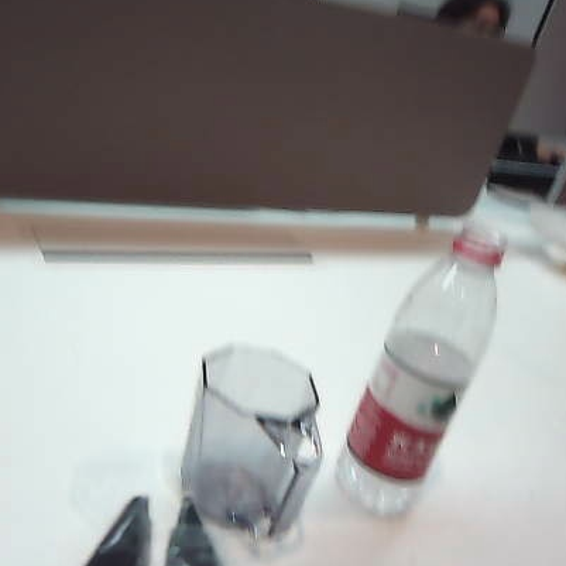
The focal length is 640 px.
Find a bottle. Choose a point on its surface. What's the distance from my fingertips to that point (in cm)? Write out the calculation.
Where the fingertips would meet: at (163, 522), depth ≈ 9.5 cm
Bottle: at (435, 342), depth ≈ 41.9 cm
Ahead = object depth − fingertip depth = 41.9 − 9.5 = 32.4 cm
Right of the fingertips ≈ 14.6 cm
Down from the fingertips ≈ 1.2 cm
Straight-line distance = √(ahead² + right² + down²) = √(32.4² + 14.6² + 1.2²) = 35.6 cm
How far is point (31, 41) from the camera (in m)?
0.726
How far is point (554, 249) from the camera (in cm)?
108.2
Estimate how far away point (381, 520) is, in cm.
47.2
